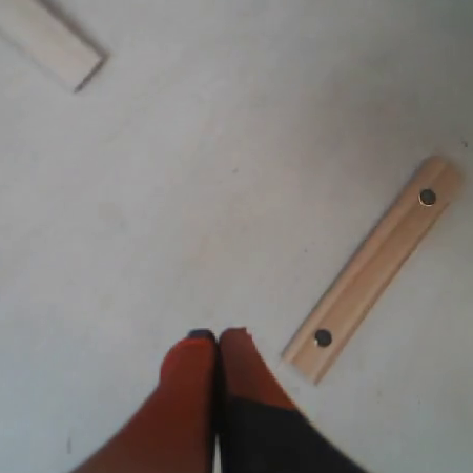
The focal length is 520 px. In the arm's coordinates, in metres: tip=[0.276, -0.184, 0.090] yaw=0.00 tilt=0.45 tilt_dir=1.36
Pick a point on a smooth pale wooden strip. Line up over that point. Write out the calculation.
Smooth pale wooden strip: at (370, 270)
Spot straight below the gripper: (192, 322)
Gap right in the picture ≈ 0.078 m
Gap up in the picture ≈ 0.023 m
Picture right, in the arm's axes = (cos(yaw), sin(yaw)) = (cos(0.00), sin(0.00)) = (1.000, 0.000)
Picture up, in the arm's axes = (-sin(yaw), cos(yaw)) = (0.000, 1.000)
Move = gap right × picture right + gap up × picture up = 0.078 × (1.000, 0.000) + 0.023 × (0.000, 1.000) = (0.078, 0.023) m
Target = tip + move = (0.276, -0.184) + (0.078, 0.023) = (0.354, -0.161) m
Length of the move = √(0.078² + 0.023²) = 0.081 m
Lined up to begin with (within 0.02 m)? 0.081 ≥ 0.02, so no
